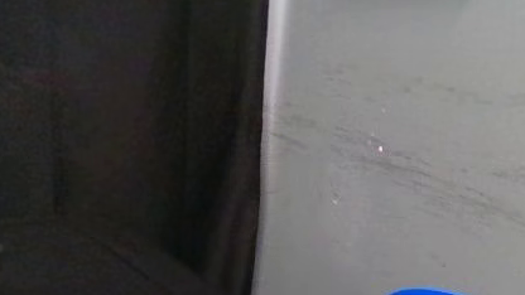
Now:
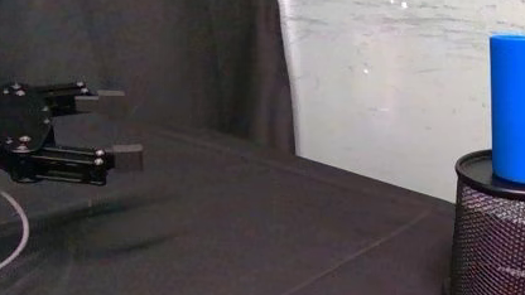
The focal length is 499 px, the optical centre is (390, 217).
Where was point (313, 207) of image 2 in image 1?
out of view
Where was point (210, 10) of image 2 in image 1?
[188, 118]
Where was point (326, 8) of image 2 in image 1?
[307, 133]
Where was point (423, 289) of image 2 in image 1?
out of view
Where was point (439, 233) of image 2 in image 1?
out of view
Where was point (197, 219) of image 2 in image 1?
out of view
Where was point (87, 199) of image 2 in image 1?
out of view
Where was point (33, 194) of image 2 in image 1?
out of view
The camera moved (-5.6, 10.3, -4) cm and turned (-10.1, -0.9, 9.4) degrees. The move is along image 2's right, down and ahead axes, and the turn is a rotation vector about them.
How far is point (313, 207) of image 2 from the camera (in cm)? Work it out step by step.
Same point in image 1: out of view, so can't triangulate
Depth ≈ 50.7 cm
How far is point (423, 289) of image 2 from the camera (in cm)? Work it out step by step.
Same point in image 1: out of view, so can't triangulate
Depth ≈ 36.9 cm
